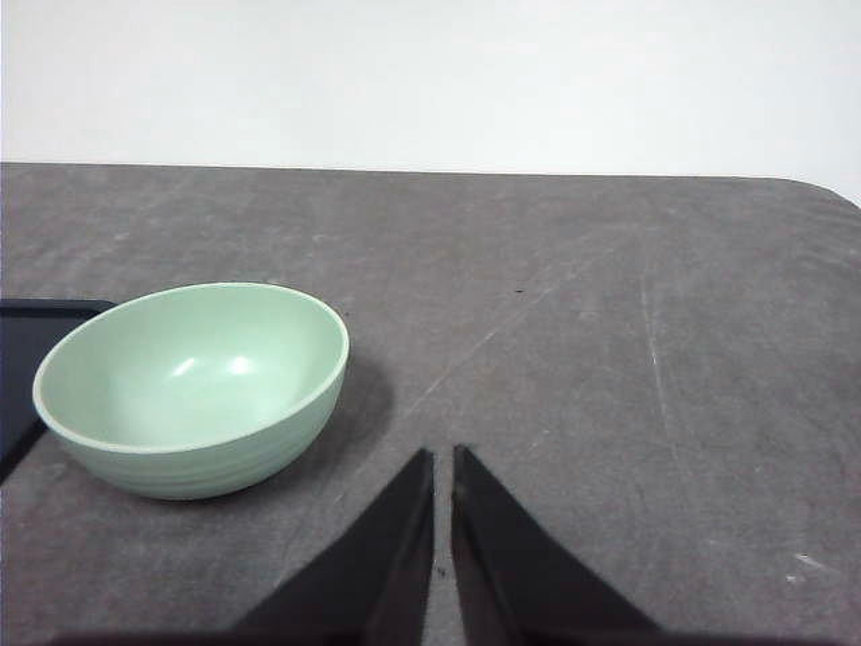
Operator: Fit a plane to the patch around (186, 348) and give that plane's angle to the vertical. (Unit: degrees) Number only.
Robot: 16
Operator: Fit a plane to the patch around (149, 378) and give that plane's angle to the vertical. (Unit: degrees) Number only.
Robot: 19
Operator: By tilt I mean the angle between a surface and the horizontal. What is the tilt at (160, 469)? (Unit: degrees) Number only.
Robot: 76
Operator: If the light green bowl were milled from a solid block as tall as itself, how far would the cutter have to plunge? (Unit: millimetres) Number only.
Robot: 55
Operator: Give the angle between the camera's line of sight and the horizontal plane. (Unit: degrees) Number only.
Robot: 31
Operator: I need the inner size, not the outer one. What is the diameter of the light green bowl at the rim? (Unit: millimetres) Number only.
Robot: 134
